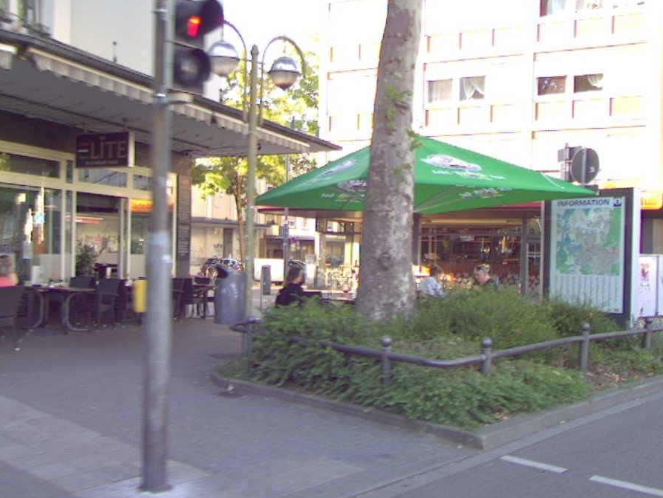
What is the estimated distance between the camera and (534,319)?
8.43m

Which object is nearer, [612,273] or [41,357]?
[41,357]

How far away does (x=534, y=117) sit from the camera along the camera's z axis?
92.7ft

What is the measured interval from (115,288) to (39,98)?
341cm

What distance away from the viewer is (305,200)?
1334 cm

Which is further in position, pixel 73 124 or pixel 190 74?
pixel 73 124

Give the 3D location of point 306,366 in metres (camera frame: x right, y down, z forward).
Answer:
(-0.25, 1.12, 7.32)

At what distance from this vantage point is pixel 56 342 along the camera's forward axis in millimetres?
10190

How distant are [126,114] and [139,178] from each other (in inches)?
126

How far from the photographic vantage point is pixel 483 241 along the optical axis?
38.2 m

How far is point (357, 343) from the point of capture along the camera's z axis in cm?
703

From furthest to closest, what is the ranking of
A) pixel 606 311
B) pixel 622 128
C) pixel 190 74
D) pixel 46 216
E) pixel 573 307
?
pixel 46 216, pixel 622 128, pixel 606 311, pixel 573 307, pixel 190 74

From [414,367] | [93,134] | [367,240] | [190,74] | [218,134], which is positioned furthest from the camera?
[218,134]

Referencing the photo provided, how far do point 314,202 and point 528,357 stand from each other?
675cm

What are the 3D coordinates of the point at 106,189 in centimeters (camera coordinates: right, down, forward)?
(-443, -111, 1412)

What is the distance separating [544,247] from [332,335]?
625 cm

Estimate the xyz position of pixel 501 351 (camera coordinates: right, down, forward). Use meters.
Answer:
(1.54, 0.91, 6.96)

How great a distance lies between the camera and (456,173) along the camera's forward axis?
10.2 m

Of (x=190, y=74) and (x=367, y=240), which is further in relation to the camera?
(x=367, y=240)

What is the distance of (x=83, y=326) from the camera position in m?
12.4

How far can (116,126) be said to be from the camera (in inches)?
512

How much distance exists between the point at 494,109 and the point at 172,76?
85.0 ft

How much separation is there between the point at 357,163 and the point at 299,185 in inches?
36.7
